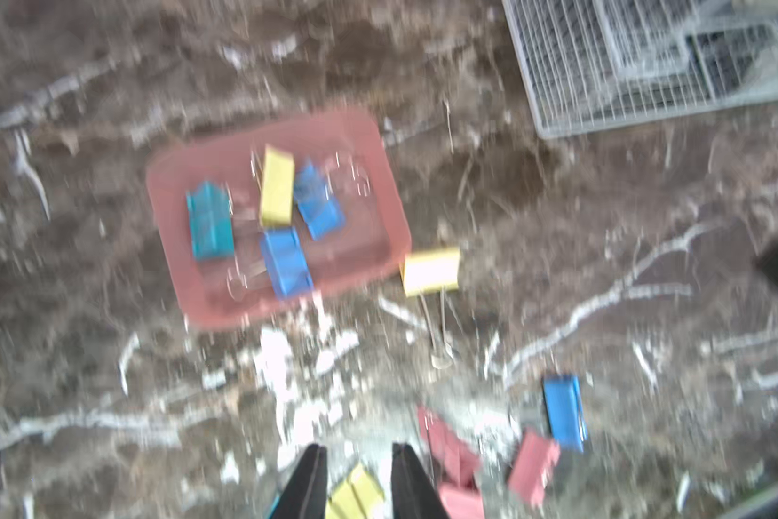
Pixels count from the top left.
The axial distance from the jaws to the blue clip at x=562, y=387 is 15.2 cm.
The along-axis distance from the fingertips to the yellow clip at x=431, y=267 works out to 19.1 cm.
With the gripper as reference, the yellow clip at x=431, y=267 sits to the right.
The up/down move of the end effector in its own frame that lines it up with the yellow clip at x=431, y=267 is 2.7 cm down.
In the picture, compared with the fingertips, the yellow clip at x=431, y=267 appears higher.
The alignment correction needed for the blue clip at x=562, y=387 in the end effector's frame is 18.4 cm right and 12.1 cm down.
